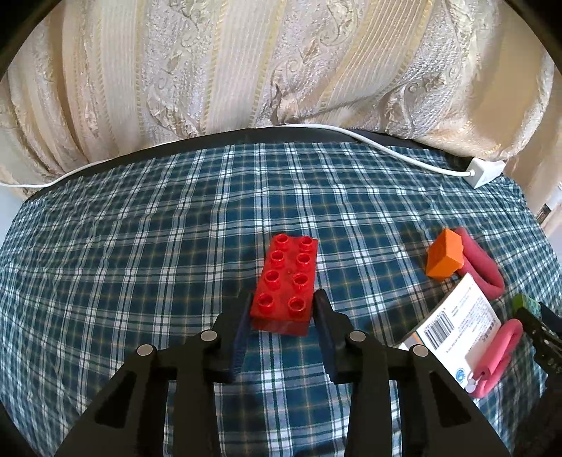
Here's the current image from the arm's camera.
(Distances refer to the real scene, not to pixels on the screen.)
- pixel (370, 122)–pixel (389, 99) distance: 0.055 meters
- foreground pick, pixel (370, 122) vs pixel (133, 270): pixel (133, 270)
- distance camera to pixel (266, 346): 0.120 meters
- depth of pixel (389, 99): 0.214 meters
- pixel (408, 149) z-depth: 0.275 meters
